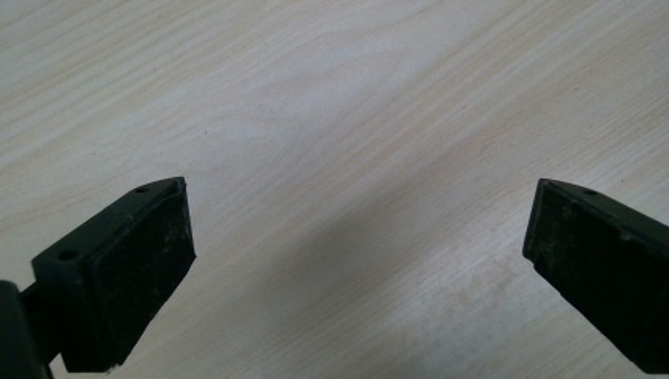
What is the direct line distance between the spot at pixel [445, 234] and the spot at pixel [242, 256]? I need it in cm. Approx. 9.1 cm
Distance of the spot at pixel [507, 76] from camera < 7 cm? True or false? False
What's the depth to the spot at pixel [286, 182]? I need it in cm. Approx. 15.6 cm
